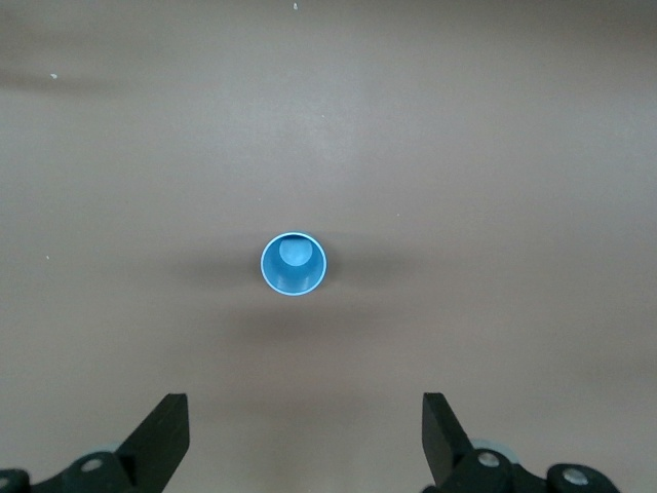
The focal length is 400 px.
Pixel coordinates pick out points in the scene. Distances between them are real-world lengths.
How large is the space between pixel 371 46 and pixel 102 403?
2.137 ft

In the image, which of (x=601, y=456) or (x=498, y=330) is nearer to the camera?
(x=498, y=330)

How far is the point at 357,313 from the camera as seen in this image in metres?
0.604

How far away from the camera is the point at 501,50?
539 millimetres

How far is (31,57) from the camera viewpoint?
50.2 cm

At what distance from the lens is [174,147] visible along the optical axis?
53.7 centimetres

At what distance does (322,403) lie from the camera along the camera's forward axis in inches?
24.74

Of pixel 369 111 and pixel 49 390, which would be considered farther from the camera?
pixel 49 390

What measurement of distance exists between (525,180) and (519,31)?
0.201 metres

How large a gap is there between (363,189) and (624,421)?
60.2 centimetres

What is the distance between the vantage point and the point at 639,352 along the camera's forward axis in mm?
650

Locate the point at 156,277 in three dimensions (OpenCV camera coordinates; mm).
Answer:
(-253, 39, 572)

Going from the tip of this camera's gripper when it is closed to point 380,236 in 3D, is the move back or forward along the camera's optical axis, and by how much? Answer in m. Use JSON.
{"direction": "forward", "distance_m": 0.418}

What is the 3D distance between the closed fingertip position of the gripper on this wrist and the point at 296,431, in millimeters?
525

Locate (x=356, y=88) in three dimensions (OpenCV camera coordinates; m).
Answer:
(0.034, -0.219, 0.537)

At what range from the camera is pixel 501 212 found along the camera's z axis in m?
0.586

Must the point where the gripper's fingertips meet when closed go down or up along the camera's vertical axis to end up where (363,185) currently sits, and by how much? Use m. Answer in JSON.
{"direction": "up", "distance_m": 0.155}

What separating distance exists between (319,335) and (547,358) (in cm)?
37.2

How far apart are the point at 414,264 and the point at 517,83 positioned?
0.291 m

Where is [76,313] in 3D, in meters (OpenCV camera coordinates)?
(-0.371, 0.091, 0.574)

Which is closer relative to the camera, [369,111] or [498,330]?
[369,111]

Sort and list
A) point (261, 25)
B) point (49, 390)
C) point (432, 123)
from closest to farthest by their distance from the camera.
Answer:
1. point (261, 25)
2. point (432, 123)
3. point (49, 390)

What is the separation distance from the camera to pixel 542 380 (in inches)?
25.46

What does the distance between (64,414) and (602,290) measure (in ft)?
2.814

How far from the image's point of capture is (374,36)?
52.4 centimetres

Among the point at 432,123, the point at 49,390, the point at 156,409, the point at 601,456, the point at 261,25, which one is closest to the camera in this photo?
the point at 156,409

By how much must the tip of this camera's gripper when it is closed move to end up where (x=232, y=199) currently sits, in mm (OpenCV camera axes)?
(-129, -134, 393)
